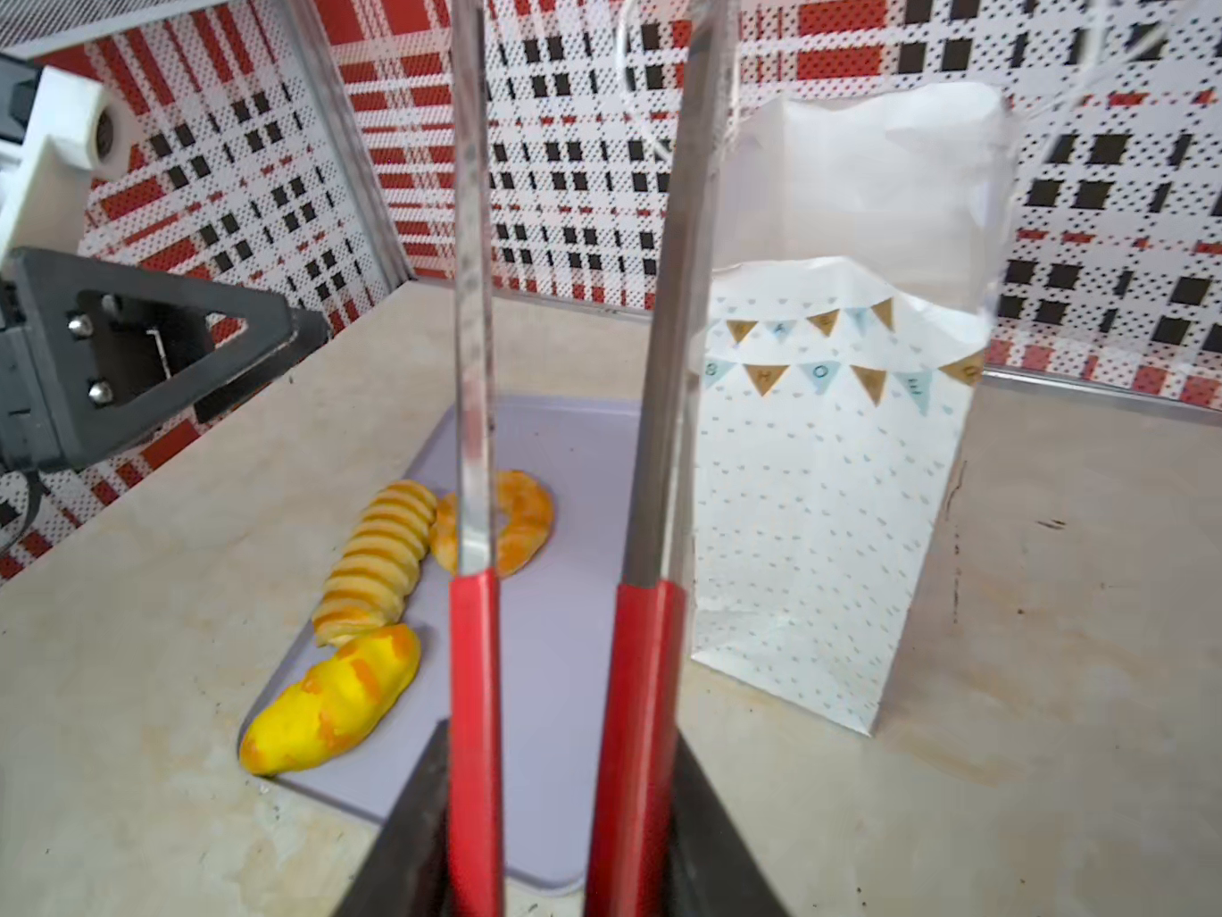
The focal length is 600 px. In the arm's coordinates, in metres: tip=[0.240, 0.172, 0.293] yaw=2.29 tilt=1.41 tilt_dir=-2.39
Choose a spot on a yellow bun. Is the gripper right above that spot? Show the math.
Yellow bun: at (519, 493)
Spot straight below the gripper: (545, 762)
Offset right in the image ~ -0.068 m
Offset up in the image ~ 0.327 m
Image right, in the arm's axes = (cos(yaw), sin(yaw)) = (cos(2.29), sin(2.29)) = (-0.659, 0.752)
Image up, in the arm's axes = (-sin(yaw), cos(yaw)) = (-0.752, -0.659)
Move = offset right * image right + offset up * image up = -0.068 * (-0.659, 0.752) + 0.327 * (-0.752, -0.659) = (-0.201, -0.267) m
Target = tip + move = (0.240, 0.172) + (-0.201, -0.267) = (0.039, -0.095) m
Length of the move = sqrt((-0.201)**2 + (-0.267)**2) = 0.334 m
Lined up (within 0.02 m)? 0.334 >= 0.02, so no
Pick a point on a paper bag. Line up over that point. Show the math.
Paper bag: at (847, 337)
Spot straight below the gripper: (545, 762)
Offset right in the image ~ 0.103 m
Offset up in the image ~ 0.141 m
Image right, in the arm's axes = (cos(yaw), sin(yaw)) = (cos(2.29), sin(2.29)) = (-0.659, 0.752)
Image up, in the arm's axes = (-sin(yaw), cos(yaw)) = (-0.752, -0.659)
Move = offset right * image right + offset up * image up = 0.103 * (-0.659, 0.752) + 0.141 * (-0.752, -0.659) = (-0.174, -0.015) m
Target = tip + move = (0.240, 0.172) + (-0.174, -0.015) = (0.066, 0.157) m
Length of the move = sqrt((-0.174)**2 + (-0.015)**2) = 0.175 m
Lined up before moving (within 0.02 m)? 0.175 >= 0.02, so no
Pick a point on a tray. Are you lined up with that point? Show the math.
Tray: at (365, 776)
Spot straight below the gripper: (545, 762)
Offset right in the image ~ -0.171 m
Offset up in the image ~ 0.138 m (measured parallel to the ground, though from here the point appears below the landing spot)
Image right, in the arm's axes = (cos(yaw), sin(yaw)) = (cos(2.29), sin(2.29)) = (-0.659, 0.752)
Image up, in the arm's axes = (-sin(yaw), cos(yaw)) = (-0.752, -0.659)
Move = offset right * image right + offset up * image up = -0.171 * (-0.659, 0.752) + 0.138 * (-0.752, -0.659) = (0.009, -0.220) m
Target = tip + move = (0.240, 0.172) + (0.009, -0.220) = (0.249, -0.048) m
Length of the move = sqrt(0.009**2 + (-0.220)**2) = 0.220 m
Lined up (within 0.02 m)? 0.220 >= 0.02, so no
